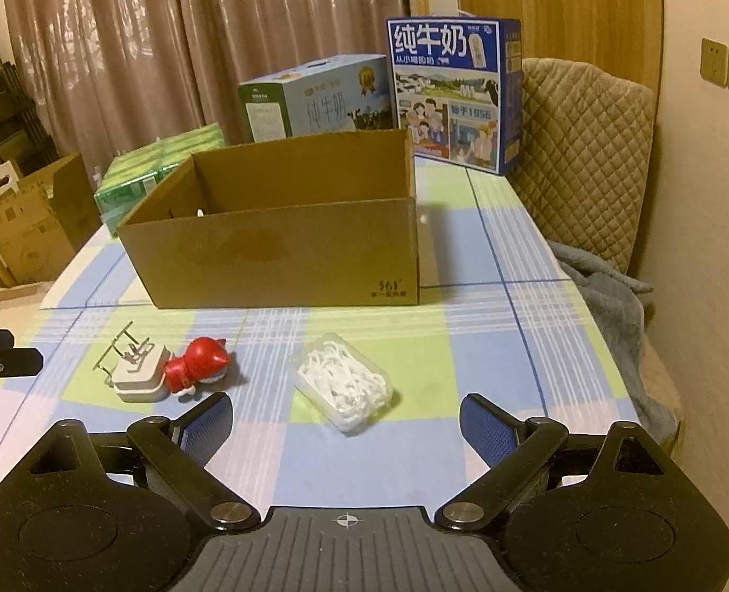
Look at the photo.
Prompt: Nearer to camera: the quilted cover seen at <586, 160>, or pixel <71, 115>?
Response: The quilted cover seen at <586, 160>.

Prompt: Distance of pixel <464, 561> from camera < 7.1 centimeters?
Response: Yes.

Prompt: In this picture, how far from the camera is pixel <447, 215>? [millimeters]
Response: Around 564 millimeters.

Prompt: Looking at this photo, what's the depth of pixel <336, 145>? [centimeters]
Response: Around 52.0 centimeters.

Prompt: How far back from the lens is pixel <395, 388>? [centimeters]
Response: Around 34.5 centimeters.

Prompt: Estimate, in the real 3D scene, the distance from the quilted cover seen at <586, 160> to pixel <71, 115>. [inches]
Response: Around 82.1 inches.

